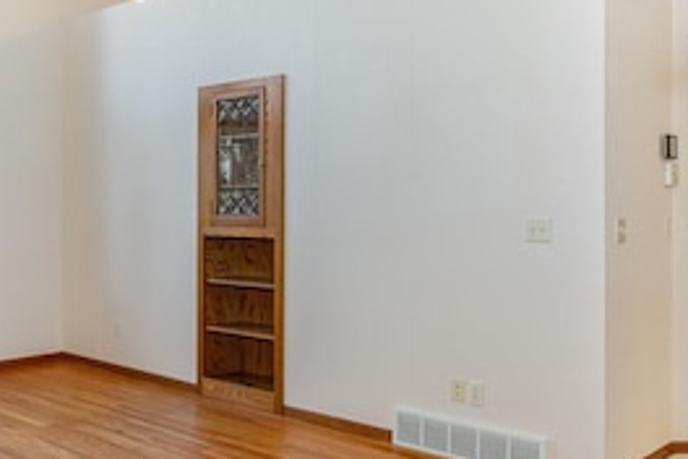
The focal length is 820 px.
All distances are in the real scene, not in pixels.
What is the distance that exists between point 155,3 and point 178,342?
2.34 m

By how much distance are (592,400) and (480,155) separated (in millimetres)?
1206

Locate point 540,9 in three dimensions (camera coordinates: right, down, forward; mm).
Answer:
(855, -1002, 3944)

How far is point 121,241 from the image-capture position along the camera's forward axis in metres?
5.84

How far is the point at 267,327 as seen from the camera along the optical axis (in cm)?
531

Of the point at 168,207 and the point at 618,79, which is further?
the point at 168,207

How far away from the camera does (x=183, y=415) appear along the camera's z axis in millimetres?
4826

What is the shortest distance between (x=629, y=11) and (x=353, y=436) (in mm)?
2503

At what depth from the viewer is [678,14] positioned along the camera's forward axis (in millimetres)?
4554

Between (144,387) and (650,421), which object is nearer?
(650,421)

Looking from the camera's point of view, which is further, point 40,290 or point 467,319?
point 40,290

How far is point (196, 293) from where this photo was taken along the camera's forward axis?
5.35 meters

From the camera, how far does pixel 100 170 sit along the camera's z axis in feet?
19.6

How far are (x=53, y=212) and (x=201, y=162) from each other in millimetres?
1686

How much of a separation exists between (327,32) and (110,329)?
9.19 feet

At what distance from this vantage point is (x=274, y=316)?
4.93 metres

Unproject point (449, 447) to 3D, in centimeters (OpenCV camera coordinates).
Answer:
(48, 106, 421)

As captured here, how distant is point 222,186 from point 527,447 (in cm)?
236

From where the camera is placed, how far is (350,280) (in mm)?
4606

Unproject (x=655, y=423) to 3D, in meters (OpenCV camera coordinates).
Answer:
(1.46, 0.94, 4.39)

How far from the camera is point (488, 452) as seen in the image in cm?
410
